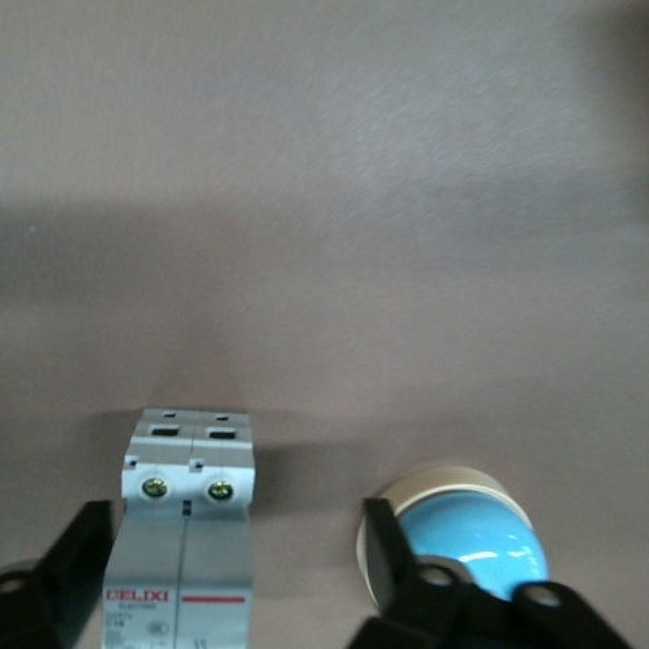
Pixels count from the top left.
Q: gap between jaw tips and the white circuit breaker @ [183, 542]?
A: Close to 3.3 centimeters.
